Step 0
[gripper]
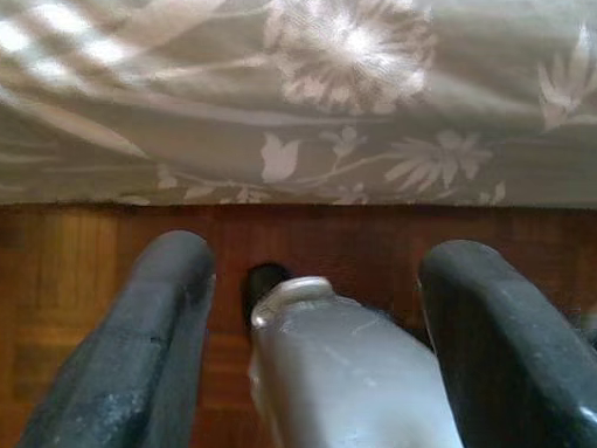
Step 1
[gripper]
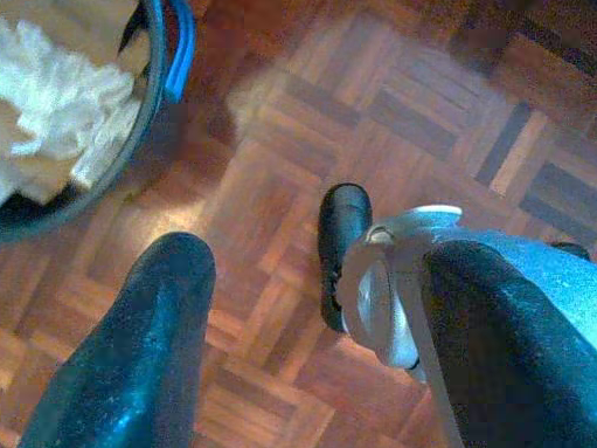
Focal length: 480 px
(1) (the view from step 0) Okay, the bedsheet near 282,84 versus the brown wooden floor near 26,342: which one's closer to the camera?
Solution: The bedsheet
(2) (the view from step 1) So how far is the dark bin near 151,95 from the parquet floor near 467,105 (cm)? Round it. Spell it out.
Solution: Forty-five centimetres
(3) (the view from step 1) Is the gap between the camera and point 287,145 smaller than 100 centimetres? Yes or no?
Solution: Yes
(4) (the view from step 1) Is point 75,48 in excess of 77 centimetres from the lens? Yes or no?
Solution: No
